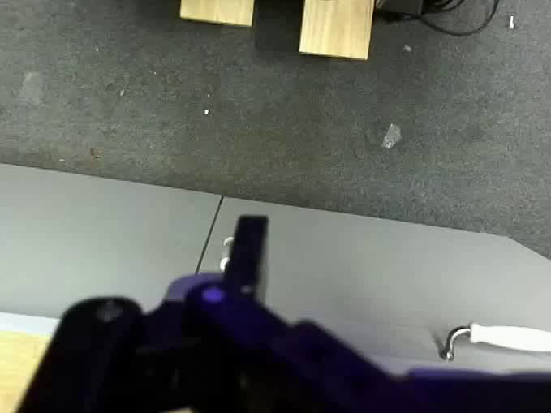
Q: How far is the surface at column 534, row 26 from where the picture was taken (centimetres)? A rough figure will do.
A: 134
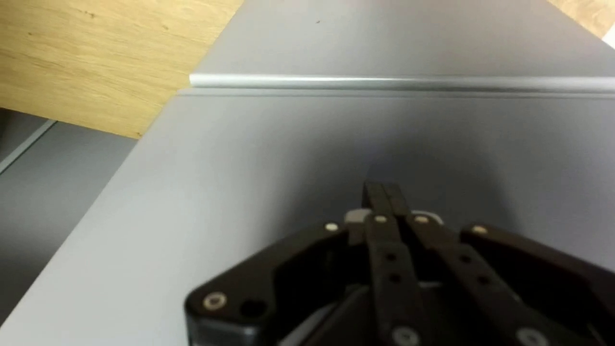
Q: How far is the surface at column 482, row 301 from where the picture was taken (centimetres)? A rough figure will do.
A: 8
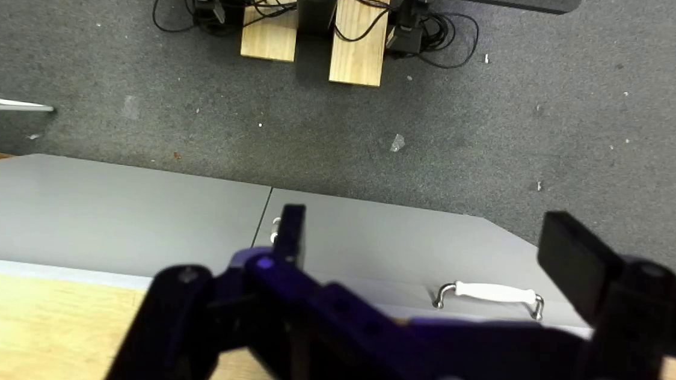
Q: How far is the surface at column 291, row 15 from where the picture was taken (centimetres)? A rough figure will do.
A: 124
